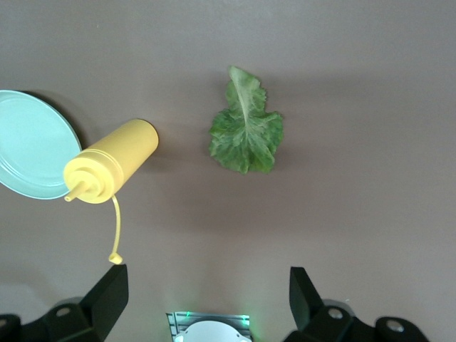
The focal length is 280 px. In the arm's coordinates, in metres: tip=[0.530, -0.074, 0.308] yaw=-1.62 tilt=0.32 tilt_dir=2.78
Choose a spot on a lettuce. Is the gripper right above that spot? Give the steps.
Lettuce: pixel (246, 132)
Where the gripper would land: (239, 134)
Gap right in the image ≈ 0.012 m
Gap up in the image ≈ 0.003 m
Image right, in the arm's axes = (cos(yaw), sin(yaw)) = (cos(-1.62), sin(-1.62)) = (-0.049, -0.999)
Image up, in the arm's axes = (-sin(yaw), cos(yaw)) = (0.999, -0.049)
Move = gap right · image right + gap up · image up = 0.012 · (-0.049, -0.999) + 0.003 · (0.999, -0.049) = (0.002, -0.012) m
Target = tip + move = (0.530, -0.074) + (0.002, -0.012) = (0.532, -0.086) m
Length of the move = √(0.002² + (-0.012)²) = 0.012 m
Lined up (within 0.02 m)? 0.012 < 0.02, so yes
